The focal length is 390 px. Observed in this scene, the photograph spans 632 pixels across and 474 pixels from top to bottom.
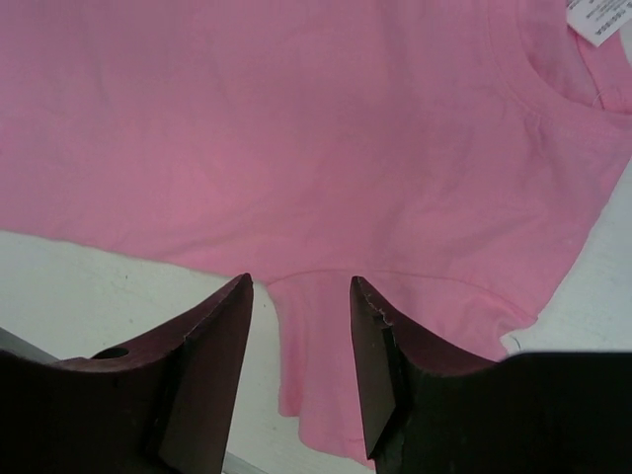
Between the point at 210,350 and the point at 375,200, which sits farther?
the point at 375,200

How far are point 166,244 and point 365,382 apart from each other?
0.846ft

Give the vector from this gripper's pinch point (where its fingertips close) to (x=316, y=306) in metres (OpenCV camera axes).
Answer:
(0.006, 0.032, 0.147)

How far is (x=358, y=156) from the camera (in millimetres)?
281

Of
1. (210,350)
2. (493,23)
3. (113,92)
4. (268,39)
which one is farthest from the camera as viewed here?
(113,92)

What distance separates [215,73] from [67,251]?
8.15 inches

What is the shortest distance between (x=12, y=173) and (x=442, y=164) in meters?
0.38

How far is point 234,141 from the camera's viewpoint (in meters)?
0.30

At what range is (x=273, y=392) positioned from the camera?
0.31 metres

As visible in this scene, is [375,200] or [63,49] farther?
[63,49]

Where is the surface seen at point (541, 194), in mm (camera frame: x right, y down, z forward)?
(151, -33, 257)

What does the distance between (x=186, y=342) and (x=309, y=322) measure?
0.725 feet

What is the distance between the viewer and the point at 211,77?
30.1cm

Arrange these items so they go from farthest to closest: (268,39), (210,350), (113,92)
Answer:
(113,92), (268,39), (210,350)

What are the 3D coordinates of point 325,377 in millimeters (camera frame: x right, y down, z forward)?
(7, 104, 299)

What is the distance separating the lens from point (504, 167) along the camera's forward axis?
261 mm

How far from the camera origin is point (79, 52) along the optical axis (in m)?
0.32

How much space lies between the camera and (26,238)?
1.163 feet

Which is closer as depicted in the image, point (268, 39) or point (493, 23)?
point (493, 23)

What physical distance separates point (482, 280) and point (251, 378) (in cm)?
19.5

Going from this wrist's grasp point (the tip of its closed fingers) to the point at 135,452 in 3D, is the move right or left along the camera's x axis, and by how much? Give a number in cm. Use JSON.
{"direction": "left", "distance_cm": 2.3}

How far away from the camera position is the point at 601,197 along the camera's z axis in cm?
25.0

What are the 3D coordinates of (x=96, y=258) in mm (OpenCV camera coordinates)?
(-195, 14, 339)

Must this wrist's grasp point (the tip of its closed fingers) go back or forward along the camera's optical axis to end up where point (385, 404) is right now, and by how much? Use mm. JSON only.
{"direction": "back", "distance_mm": 72}

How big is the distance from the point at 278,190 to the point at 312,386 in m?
0.15

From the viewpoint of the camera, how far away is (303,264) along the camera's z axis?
0.30m

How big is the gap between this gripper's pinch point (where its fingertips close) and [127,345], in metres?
0.08
